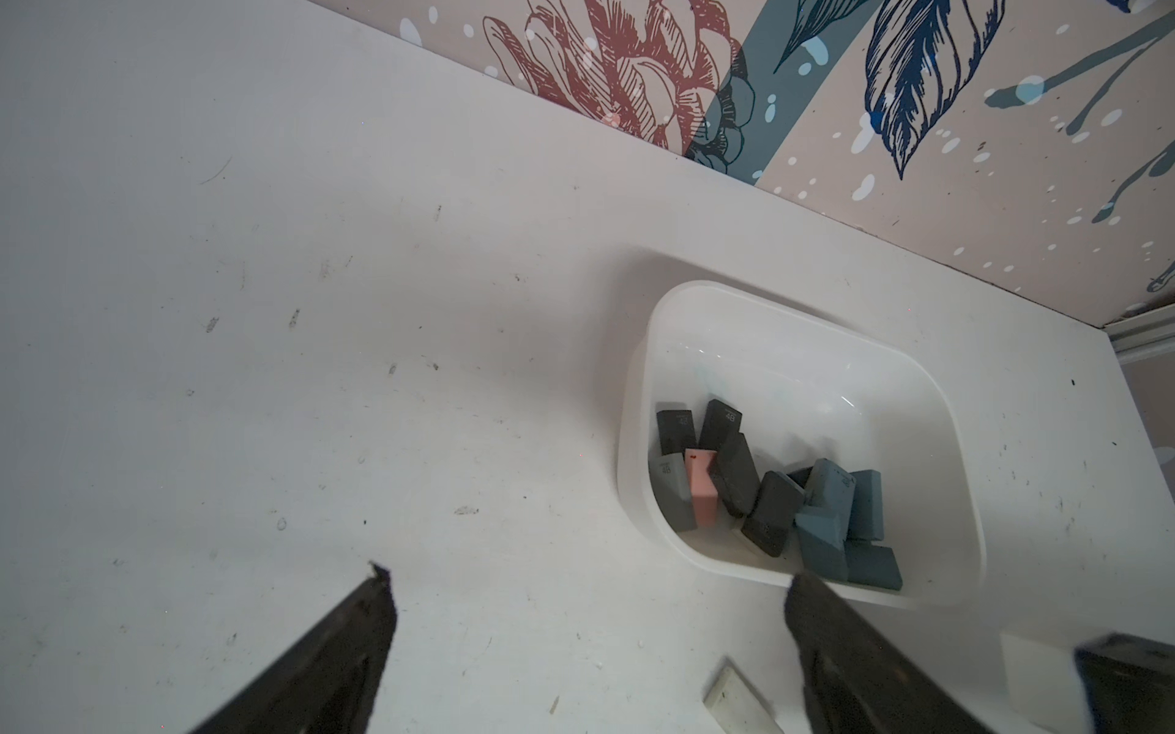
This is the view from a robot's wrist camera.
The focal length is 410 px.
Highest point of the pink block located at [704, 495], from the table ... 0.027 m
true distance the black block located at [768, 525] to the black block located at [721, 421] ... 0.071 m
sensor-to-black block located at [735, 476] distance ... 0.255 m
